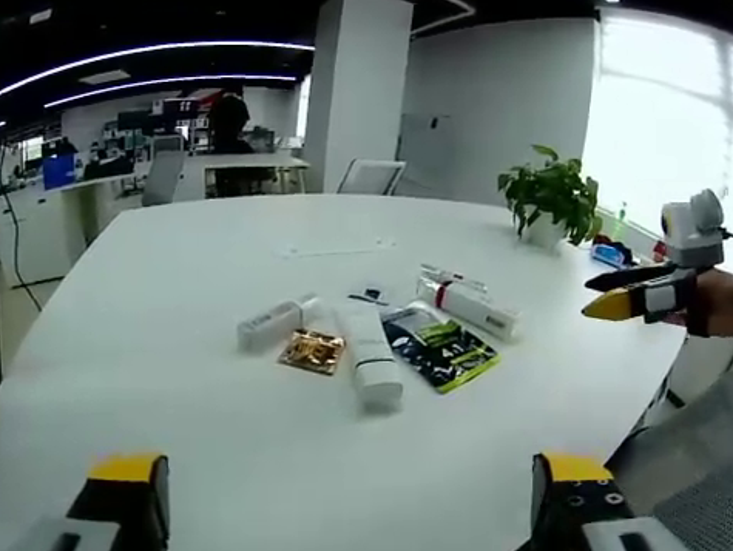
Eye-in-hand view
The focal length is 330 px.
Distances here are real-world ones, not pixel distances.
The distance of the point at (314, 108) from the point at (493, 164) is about 1.80 m.
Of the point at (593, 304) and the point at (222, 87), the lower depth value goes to the point at (593, 304).
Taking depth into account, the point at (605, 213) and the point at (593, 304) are 2.38 m apart.
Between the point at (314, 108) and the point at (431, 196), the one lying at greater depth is the point at (431, 196).
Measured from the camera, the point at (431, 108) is 3.41 m away.
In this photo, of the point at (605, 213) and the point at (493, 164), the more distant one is the point at (493, 164).
